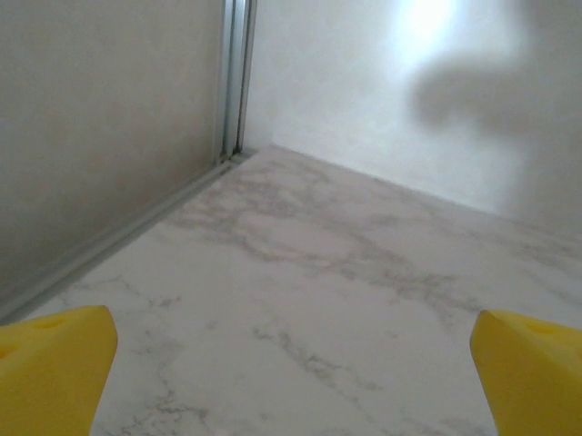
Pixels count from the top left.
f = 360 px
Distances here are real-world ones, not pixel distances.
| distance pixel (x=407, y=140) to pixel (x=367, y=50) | 127 mm |
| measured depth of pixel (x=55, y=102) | 290 mm |
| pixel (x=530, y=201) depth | 455 mm |
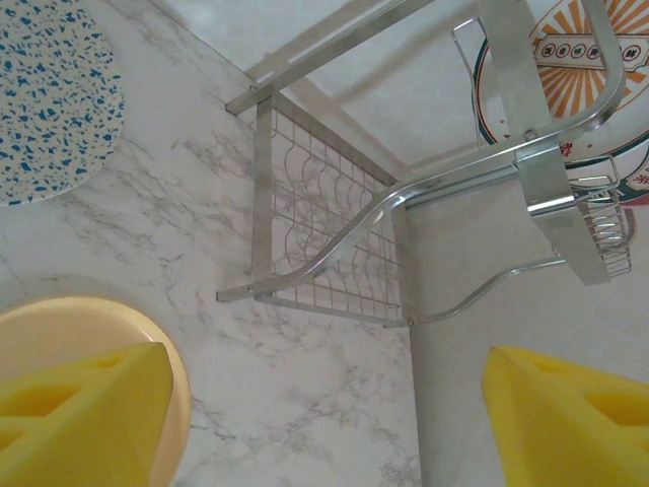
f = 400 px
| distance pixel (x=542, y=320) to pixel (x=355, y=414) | 389 mm |
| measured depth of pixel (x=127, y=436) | 77 mm |
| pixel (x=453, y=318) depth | 827 mm |
